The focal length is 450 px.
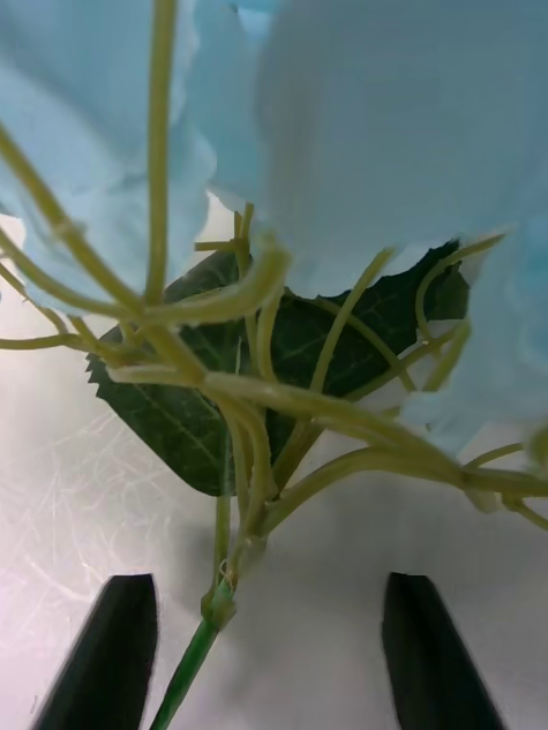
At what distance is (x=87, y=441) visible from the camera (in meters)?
0.123

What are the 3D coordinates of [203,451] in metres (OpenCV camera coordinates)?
(-0.016, 0.020, 0.103)

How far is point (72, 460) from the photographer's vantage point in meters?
0.123

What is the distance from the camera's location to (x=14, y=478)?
0.126m

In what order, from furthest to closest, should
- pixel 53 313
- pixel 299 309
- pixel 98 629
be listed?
pixel 53 313 → pixel 299 309 → pixel 98 629

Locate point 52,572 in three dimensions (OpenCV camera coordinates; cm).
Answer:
(-6.0, 5.7, 12.2)

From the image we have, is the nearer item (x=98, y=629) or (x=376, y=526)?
(x=98, y=629)

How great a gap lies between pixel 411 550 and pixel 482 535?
0.055 ft

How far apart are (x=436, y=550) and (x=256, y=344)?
6.5 centimetres

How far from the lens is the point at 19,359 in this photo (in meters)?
0.128

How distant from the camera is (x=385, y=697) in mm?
107

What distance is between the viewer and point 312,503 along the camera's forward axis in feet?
0.369

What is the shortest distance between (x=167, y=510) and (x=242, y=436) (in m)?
0.034

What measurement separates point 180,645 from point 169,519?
1.27 inches

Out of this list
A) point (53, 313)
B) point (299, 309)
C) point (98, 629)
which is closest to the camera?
point (98, 629)

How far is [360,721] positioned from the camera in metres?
0.108

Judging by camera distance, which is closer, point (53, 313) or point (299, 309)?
point (299, 309)

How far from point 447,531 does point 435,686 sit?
39 millimetres

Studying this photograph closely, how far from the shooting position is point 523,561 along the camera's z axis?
104 mm

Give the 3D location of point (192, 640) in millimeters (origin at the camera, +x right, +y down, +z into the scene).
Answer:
(-21, 70, 114)

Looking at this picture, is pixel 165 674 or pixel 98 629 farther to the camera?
pixel 165 674

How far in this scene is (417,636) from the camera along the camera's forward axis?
0.083 metres

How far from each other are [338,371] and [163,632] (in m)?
0.082
